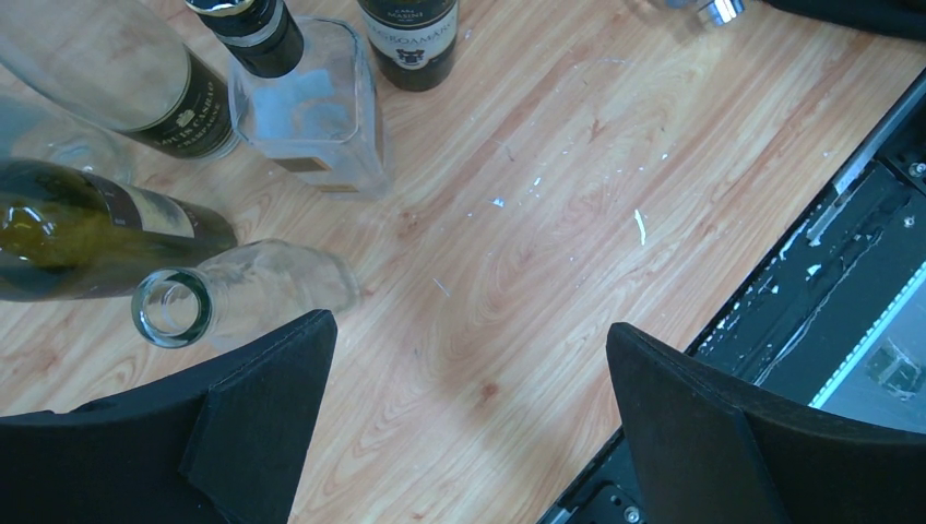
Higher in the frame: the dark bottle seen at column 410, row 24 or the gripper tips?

the dark bottle seen at column 410, row 24

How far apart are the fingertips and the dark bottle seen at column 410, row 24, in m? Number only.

0.245

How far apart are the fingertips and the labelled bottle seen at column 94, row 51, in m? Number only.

0.272

